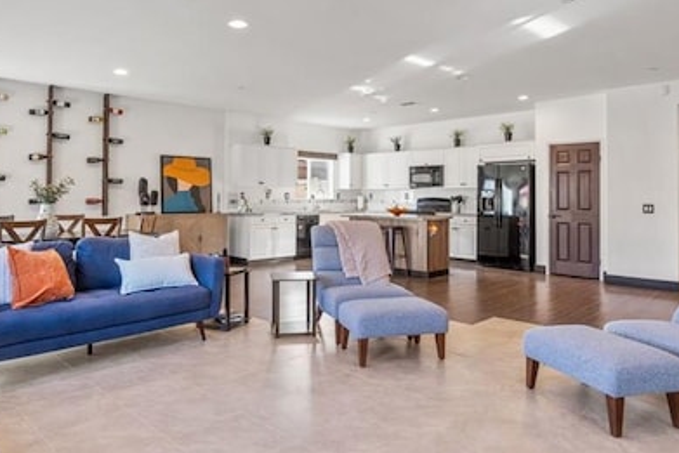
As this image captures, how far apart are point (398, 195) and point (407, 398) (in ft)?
25.4

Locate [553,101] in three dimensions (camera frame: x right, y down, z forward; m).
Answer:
(3.15, -1.85, 7.69)

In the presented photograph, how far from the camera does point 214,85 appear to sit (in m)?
6.58

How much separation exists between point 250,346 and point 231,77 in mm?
3636

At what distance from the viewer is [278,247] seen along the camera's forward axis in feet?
29.4

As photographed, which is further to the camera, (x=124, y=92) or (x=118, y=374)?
(x=124, y=92)

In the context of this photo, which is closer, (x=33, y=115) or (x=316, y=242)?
(x=316, y=242)

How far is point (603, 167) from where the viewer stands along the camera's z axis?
23.5ft

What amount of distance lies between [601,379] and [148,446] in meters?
2.21

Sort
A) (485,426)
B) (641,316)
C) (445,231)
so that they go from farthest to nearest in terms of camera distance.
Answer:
(445,231) → (641,316) → (485,426)

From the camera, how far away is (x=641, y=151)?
6.79m

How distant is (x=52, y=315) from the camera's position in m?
3.06

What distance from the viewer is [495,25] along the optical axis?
446 cm

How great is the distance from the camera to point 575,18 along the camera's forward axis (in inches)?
170

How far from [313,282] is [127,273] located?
1.50 m

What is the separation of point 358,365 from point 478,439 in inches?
45.4

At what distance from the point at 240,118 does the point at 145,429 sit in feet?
22.9

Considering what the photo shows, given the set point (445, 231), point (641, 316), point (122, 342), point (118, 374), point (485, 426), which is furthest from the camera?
point (445, 231)

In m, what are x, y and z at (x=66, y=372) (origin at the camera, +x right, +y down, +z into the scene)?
(-1.83, 0.98, 3.23)

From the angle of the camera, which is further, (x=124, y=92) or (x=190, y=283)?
(x=124, y=92)

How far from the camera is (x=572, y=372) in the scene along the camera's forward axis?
2747 millimetres

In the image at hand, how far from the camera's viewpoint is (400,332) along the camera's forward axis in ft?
11.3

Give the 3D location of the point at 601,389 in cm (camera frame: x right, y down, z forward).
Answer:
(128, 80, 255)
